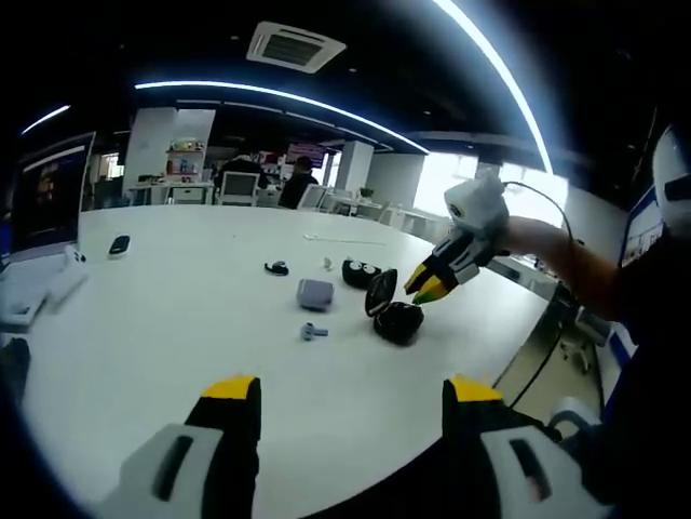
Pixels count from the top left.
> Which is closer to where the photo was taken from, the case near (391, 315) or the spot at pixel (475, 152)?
The case near (391, 315)
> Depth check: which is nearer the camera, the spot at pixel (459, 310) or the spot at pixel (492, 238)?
The spot at pixel (492, 238)
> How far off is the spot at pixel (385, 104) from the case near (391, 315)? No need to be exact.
4.47m
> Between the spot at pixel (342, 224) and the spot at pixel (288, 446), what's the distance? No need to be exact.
0.96m
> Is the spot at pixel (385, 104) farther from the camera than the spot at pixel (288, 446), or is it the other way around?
The spot at pixel (385, 104)
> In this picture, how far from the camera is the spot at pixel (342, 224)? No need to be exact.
1.01m
